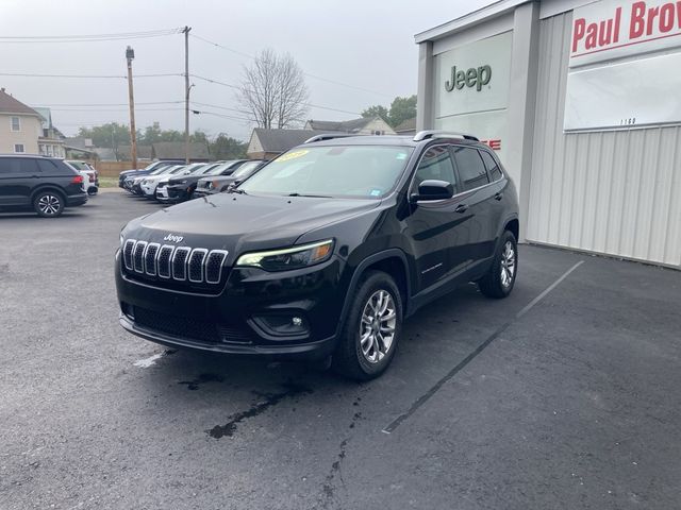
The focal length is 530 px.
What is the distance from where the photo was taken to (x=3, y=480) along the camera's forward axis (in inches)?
107

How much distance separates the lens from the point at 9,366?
4191 millimetres

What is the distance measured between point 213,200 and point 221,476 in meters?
2.37

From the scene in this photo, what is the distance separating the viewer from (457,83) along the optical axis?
12766 mm

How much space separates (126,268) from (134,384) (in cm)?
86

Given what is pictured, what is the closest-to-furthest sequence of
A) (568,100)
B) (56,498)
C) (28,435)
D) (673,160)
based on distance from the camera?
1. (56,498)
2. (28,435)
3. (673,160)
4. (568,100)

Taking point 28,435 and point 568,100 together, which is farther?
point 568,100

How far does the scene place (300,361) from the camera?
3.44 m

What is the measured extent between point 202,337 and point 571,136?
862 centimetres

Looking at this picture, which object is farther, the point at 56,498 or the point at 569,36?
the point at 569,36

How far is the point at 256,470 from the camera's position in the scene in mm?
2863

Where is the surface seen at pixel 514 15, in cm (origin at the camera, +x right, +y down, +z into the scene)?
(351, -484, 1065)

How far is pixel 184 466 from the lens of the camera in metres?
2.87

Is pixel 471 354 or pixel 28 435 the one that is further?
pixel 471 354

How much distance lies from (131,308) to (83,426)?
0.90 m

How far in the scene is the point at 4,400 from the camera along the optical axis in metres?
3.61

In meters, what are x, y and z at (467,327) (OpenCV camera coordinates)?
(1.28, 0.73, 5.32)

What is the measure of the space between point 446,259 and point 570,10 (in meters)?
7.34

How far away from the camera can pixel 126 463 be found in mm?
2887

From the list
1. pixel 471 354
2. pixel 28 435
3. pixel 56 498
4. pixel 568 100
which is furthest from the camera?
pixel 568 100

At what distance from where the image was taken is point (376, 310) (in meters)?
3.95

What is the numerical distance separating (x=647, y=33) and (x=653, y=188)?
2472mm

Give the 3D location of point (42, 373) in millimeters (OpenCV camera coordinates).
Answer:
(-2291, 911, 4051)
